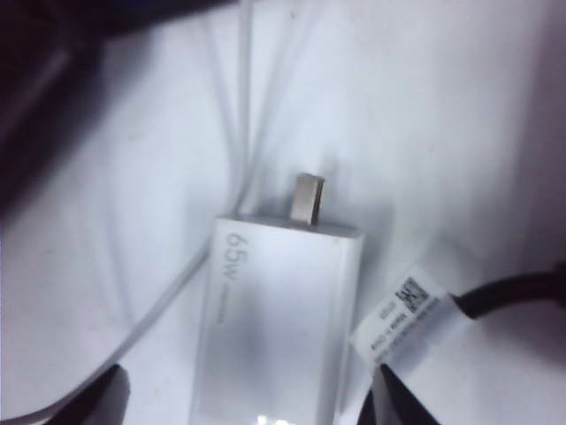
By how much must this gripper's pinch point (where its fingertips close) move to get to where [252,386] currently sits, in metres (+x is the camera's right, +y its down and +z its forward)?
(-0.001, 0.014, 0.021)

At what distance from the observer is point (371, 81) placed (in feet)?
0.440

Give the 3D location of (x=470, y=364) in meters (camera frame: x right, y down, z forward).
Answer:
(0.058, 0.048, 0.127)

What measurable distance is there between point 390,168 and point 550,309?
6.4cm

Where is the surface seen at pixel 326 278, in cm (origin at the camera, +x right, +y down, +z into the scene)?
(1.1, 1.9, 11.2)

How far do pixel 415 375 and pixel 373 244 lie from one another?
0.146ft

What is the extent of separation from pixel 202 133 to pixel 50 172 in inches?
2.86

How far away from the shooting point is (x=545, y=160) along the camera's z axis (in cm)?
12.1

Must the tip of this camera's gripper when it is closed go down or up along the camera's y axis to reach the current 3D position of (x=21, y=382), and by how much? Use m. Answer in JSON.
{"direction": "down", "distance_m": 0.040}

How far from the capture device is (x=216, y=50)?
0.490ft

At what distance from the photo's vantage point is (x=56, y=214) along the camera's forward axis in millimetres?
172

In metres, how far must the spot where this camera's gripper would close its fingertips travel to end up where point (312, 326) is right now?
0.024

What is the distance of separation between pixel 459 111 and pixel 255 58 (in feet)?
0.237

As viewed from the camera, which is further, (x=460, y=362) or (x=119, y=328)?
(x=119, y=328)

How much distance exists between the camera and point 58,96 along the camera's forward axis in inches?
5.60

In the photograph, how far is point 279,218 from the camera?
14.3 cm

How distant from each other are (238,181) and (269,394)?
73 mm

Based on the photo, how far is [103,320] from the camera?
16.7 centimetres

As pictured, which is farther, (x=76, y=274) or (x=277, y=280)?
(x=76, y=274)

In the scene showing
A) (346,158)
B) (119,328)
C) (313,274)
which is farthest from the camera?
(119,328)

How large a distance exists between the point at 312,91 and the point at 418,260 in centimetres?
6.7

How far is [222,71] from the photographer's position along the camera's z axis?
0.149m

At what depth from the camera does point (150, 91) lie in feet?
0.516

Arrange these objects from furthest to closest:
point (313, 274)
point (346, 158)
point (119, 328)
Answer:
point (119, 328)
point (346, 158)
point (313, 274)

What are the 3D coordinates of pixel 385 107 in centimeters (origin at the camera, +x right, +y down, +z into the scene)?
(3.2, -3.4, 13.3)

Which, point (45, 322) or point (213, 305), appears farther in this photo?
point (45, 322)

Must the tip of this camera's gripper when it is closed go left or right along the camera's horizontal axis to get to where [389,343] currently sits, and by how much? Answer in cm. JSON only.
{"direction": "right", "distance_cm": 3.8}
